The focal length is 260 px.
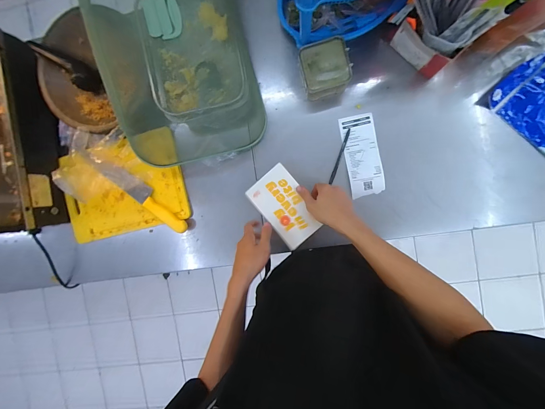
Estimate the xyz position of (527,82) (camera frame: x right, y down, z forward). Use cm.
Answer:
(54.6, -26.1, 54.8)

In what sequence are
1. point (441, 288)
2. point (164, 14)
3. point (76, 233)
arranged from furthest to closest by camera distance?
point (76, 233) > point (164, 14) > point (441, 288)

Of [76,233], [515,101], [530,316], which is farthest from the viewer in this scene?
[530,316]

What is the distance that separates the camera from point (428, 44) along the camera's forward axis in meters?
0.499

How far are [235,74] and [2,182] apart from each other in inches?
23.84

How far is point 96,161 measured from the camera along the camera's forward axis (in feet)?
1.947

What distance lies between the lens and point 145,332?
1.609 metres

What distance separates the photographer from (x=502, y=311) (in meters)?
1.392

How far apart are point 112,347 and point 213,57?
1813 millimetres

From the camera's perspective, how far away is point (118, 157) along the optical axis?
0.635 m

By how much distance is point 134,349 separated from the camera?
1.598 metres

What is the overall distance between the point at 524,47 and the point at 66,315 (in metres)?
2.287

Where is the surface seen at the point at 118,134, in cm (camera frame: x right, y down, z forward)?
(-37.0, -16.7, 61.5)

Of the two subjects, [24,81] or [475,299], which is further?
[475,299]

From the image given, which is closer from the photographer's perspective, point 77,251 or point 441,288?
point 441,288

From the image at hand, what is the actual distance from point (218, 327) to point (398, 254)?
1.132ft

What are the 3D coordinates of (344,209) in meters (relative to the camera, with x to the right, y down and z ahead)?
(0.142, 0.010, 0.501)

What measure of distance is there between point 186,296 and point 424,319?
1.508 meters

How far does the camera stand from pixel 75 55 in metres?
0.648

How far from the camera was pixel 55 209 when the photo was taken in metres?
0.660

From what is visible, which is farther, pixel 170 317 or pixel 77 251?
pixel 170 317

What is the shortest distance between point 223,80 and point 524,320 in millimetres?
1924

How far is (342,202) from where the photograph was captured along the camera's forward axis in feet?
1.656
